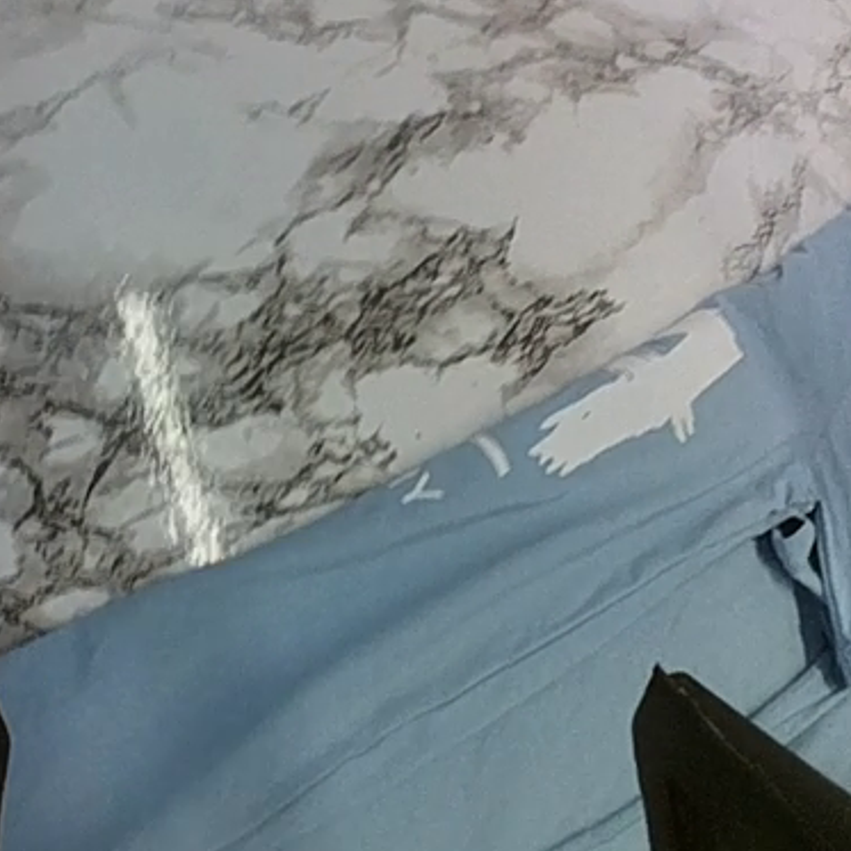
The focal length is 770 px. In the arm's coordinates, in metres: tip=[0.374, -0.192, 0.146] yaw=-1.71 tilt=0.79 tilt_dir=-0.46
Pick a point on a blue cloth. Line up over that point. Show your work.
Blue cloth: at (407, 683)
Where the gripper would land: (188, 645)
Offset right in the image: about 0.071 m
Offset up in the image: about -0.015 m
Image right, in the arm's axes = (cos(yaw), sin(yaw)) = (cos(-1.71), sin(-1.71)) = (-0.139, -0.990)
Image up, in the arm's axes = (-sin(yaw), cos(yaw)) = (0.990, -0.139)
Move = offset right * image right + offset up * image up = 0.071 * (-0.139, -0.990) + (-0.015) * (0.990, -0.139) = (-0.025, -0.068) m
New position = tip + move = (0.374, -0.192) + (-0.025, -0.068) = (0.349, -0.260) m
Length of the move = sqrt((-0.025)^2 + (-0.068)^2) = 0.072 m
Lined up to begin with (within 0.02 m)? 0.072 >= 0.02, so no
